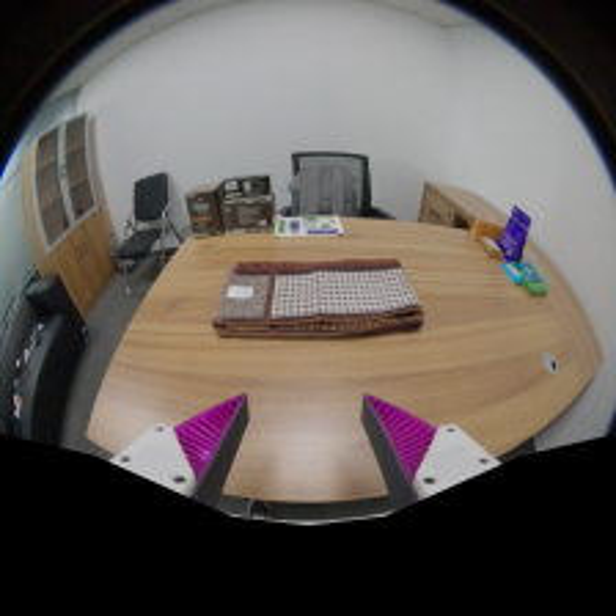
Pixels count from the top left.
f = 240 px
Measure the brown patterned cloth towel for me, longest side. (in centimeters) 35.7 centimeters, roughly.
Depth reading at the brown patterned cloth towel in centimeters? About 43.7 centimeters.
